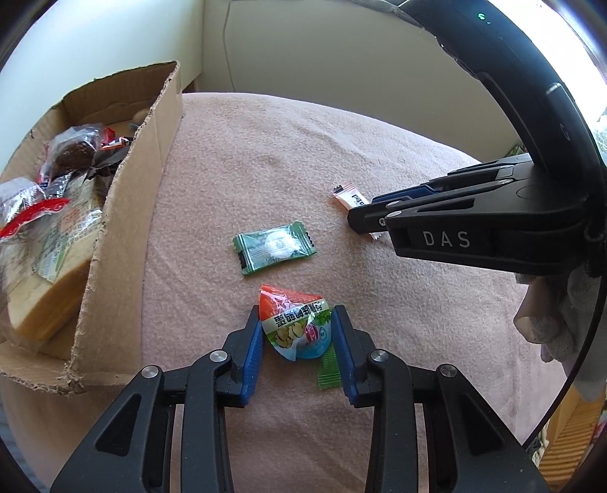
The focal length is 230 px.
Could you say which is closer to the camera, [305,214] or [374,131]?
[305,214]

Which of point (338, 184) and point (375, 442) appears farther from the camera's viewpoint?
point (338, 184)

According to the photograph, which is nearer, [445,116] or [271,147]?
[271,147]

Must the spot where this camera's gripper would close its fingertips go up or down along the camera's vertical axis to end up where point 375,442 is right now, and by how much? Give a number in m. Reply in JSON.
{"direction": "down", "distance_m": 0.017}

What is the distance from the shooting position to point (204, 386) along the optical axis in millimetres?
62

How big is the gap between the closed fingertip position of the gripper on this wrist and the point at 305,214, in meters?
0.058

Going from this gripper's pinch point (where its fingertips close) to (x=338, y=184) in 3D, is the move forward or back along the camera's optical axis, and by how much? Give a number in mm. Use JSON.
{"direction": "forward", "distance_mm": 23}

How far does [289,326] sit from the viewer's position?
106 mm

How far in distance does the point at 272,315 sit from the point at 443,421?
0.085 metres

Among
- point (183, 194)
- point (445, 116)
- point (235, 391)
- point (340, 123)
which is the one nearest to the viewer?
point (235, 391)

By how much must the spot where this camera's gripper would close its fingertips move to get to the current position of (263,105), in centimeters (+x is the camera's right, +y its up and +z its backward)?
(-3.3, 17.1, -5.6)

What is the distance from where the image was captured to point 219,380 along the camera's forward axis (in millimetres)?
69

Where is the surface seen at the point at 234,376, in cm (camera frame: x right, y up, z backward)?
(-2.2, -4.4, -7.1)

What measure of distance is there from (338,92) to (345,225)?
0.622 metres

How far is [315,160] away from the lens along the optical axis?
0.533 ft

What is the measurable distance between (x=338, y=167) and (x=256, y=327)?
0.124m

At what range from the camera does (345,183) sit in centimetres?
15.5

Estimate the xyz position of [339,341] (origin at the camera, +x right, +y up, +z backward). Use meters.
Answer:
(0.017, -0.038, -0.093)

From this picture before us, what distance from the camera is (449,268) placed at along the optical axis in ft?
0.464

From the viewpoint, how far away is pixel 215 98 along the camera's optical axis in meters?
0.186

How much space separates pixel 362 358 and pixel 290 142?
156mm

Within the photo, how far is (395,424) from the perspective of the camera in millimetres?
46

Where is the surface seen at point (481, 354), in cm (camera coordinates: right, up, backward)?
(12.7, -7.1, -11.4)

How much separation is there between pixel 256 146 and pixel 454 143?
87.1cm

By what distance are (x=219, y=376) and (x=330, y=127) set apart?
0.200 meters

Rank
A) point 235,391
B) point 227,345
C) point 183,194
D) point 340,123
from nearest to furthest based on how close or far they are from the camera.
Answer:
point 235,391, point 227,345, point 183,194, point 340,123

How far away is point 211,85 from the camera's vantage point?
52.0 cm
